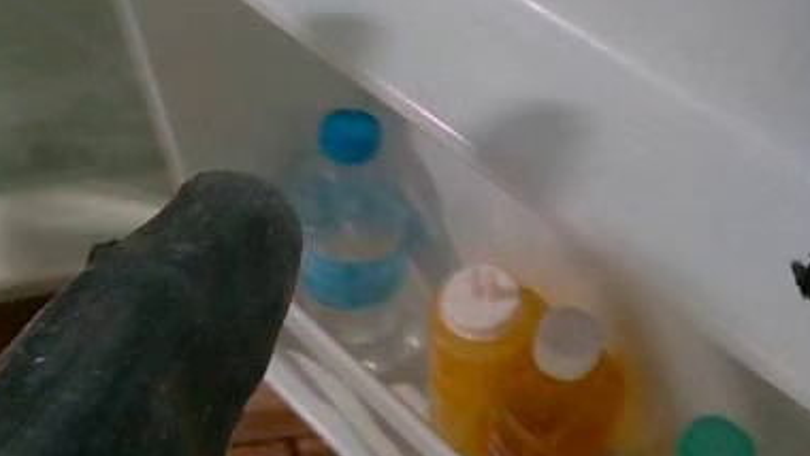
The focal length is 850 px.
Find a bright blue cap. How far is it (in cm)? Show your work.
Pixel: (348, 137)
Edges: (320, 137), (380, 137)
Span in pixels = 380 - 320 = 60 px
True span ≈ 2.9 cm
Distance = focal length * true span / span in pixels = 850 * 2.9 / 60 = 41.1 cm
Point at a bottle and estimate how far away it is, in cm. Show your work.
Pixel: (557, 412)
Edges: (502, 396), (608, 435)
Span in pixels = sqrt((608 - 502)^2 + (435 - 396)^2) = 113 px
True span ≈ 5.4 cm
Distance = focal length * true span / span in pixels = 850 * 5.4 / 113 = 40.6 cm
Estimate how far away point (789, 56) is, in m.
0.235
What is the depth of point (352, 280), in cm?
46.7
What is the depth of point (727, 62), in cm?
25.3
